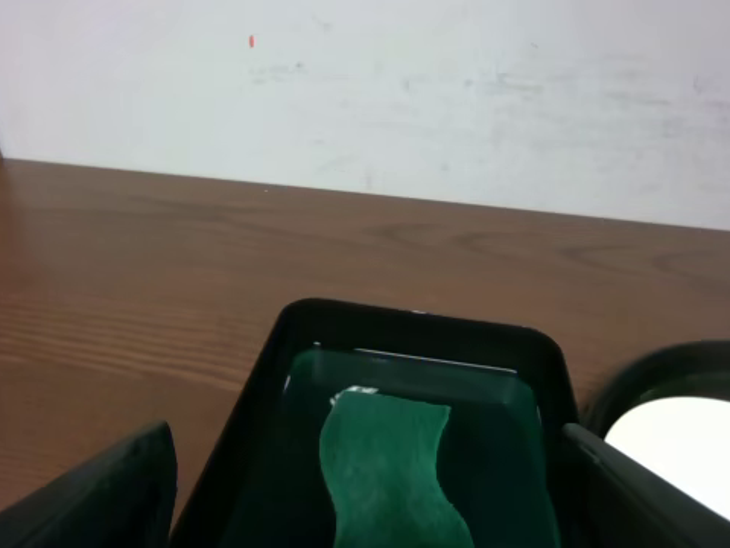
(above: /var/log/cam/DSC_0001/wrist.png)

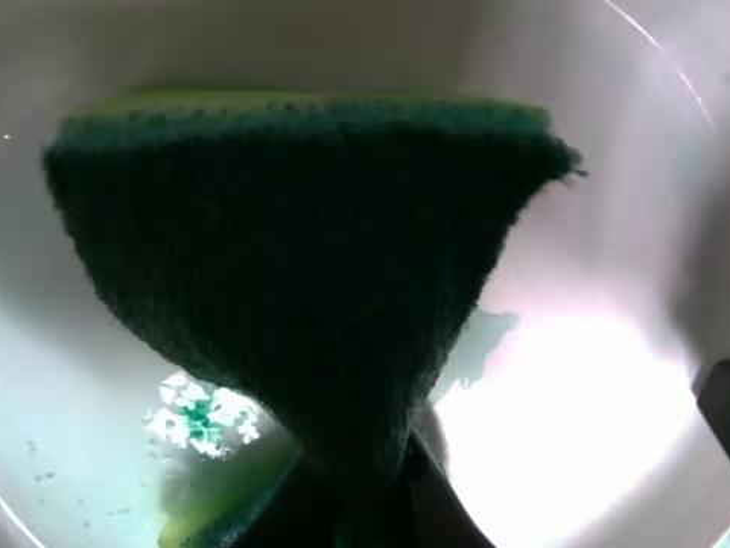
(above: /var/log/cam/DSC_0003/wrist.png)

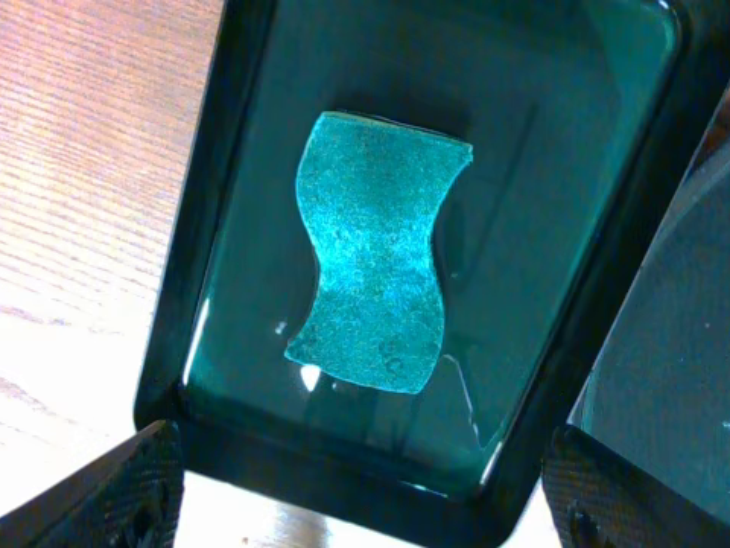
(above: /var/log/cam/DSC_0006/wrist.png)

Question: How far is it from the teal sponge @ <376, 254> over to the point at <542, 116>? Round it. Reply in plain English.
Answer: Roughly 10 cm.

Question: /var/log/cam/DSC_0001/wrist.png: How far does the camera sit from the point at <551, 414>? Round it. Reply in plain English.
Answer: Depth: 31 cm.

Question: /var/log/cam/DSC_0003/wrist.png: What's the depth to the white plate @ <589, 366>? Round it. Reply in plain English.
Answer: Somewhere near 11 cm.

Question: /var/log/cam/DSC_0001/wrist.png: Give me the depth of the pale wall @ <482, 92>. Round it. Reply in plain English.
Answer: 53 cm, roughly.

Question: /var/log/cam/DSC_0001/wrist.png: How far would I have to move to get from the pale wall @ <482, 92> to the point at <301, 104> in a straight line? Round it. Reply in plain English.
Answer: It's about 20 cm.

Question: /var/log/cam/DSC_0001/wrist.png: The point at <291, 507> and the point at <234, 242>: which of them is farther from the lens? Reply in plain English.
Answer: I'd go with the point at <234, 242>.

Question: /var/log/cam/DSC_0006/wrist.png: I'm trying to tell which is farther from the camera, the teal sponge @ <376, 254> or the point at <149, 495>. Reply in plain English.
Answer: Farther: the teal sponge @ <376, 254>

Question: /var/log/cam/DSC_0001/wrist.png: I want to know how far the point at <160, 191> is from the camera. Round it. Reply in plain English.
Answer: 59 cm, roughly.

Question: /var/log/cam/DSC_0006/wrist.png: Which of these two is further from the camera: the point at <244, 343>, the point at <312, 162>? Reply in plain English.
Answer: I think the point at <244, 343>.

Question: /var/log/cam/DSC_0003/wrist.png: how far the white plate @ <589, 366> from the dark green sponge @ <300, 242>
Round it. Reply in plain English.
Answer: Straight line: 8 cm.

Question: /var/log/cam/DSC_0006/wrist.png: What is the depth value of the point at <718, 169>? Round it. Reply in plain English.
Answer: It's 22 cm away.

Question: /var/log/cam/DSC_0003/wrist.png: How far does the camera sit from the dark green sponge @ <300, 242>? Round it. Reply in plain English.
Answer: The depth is 8 cm.

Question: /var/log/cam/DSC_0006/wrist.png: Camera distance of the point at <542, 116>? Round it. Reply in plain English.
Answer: The camera is 22 cm from the point at <542, 116>.

